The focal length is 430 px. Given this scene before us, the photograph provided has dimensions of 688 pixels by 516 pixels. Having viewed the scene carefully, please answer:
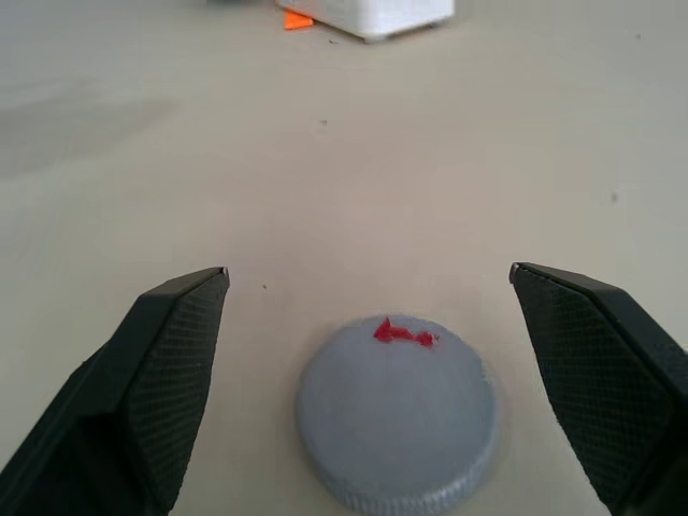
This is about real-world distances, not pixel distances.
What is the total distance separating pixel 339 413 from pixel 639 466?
63 millimetres

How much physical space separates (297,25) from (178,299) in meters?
0.37

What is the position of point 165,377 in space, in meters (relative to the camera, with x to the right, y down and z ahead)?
(-0.027, 0.019, 0.066)

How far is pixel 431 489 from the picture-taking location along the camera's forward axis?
9.2 cm

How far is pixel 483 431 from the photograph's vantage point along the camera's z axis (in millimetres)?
100

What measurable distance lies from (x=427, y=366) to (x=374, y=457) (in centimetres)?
2.7

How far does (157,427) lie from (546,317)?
0.07m

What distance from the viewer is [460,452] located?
0.317 ft

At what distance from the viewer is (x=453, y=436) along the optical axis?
0.10 m

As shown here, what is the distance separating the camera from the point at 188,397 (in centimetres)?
7.5

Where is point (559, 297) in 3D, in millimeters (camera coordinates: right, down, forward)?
(43, 8, 82)

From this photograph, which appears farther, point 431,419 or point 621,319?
point 431,419

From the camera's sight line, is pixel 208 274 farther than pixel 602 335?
Yes

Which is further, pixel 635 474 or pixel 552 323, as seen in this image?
pixel 552 323

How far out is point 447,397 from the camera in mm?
105

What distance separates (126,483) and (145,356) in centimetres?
1.9

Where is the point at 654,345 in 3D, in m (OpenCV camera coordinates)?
(0.047, 0.013, 0.062)

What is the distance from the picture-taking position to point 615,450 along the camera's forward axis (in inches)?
2.59

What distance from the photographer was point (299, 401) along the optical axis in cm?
11.1

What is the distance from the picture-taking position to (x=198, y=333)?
0.08 meters
